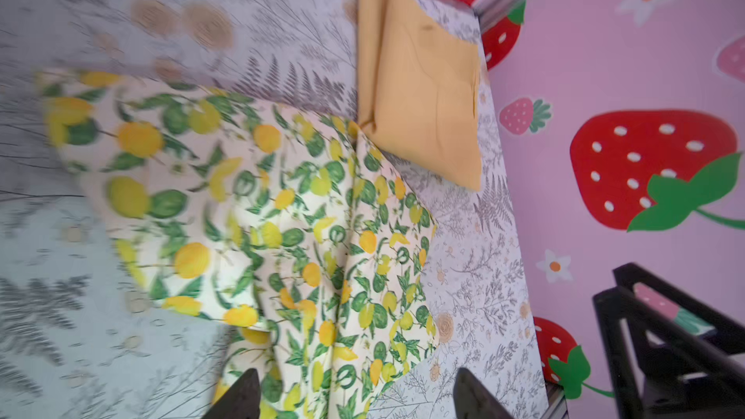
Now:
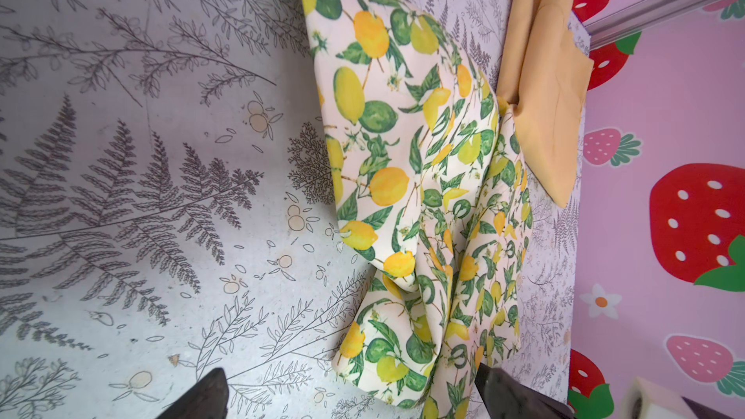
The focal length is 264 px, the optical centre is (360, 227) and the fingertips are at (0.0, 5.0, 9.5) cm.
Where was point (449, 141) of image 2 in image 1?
[279, 189]
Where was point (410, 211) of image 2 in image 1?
[226, 272]
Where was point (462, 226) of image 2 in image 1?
[345, 249]
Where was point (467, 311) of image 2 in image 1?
[347, 332]
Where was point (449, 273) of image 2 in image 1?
[309, 305]
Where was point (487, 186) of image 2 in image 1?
[352, 208]
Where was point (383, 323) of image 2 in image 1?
[243, 371]
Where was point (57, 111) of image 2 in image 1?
out of view
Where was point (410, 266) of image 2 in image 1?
[252, 316]
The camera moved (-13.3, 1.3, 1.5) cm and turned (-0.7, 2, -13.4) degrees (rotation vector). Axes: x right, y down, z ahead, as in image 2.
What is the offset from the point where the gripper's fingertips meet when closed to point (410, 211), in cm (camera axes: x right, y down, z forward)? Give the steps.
Match in image 1: (226, 272)
Lens distortion: small
Without the rotation = (226, 272) rotated by (0.7, -2, 13.4) degrees = (208, 236)
Parallax in x = 208 - 410 = -202 px
Pixels from centre = 208 - 360 = -152 px
Depth = (focal length * move right - pixels from centre * move ahead) / parallax = (264 * (-13.3) - (-152) * 1.5) / (-202) = (-3511.2 - (-228)) / (-202) = -3283.2 / (-202) = 16.3 cm
Right of the camera = (x - centre x) * depth / focal length = (410 - 360) * 16.3 / 264 = 3.1 cm
Down from the camera = (y - centre y) * depth / focal length = (211 - 227) * 16.3 / 264 = -1.0 cm
From the fingertips = (right, down, depth) - fingertips = (3.1, -1.0, 16.3) - (0.0, 5.0, 9.5) = (3.1, -6.0, 6.8) cm
If I closed now, would that point be between the fingertips? no
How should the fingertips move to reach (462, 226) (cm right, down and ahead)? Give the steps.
Match in image 1: (345, 249)
Lens distortion: small
Without the rotation = (345, 249) rotated by (0.7, -2, 13.4) degrees = (332, 241)
Parallax in x = 332 - 462 = -130 px
Pixels from centre = 332 - 360 = -28 px
Depth = (focal length * move right - pixels from centre * move ahead) / parallax = (264 * (-13.3) - (-28) * 1.5) / (-130) = (-3511.2 - (-42)) / (-130) = -3469.2 / (-130) = 26.7 cm
Right of the camera = (x - centre x) * depth / focal length = (462 - 360) * 26.7 / 264 = 10.3 cm
Down from the camera = (y - centre y) * depth / focal length = (226 - 227) * 26.7 / 264 = -0.1 cm
From the fingertips = (right, down, depth) - fingertips = (10.3, -0.1, 26.7) - (0.0, 5.0, 9.5) = (10.3, -5.1, 17.2) cm
If I closed now, would that point be between the fingertips? no
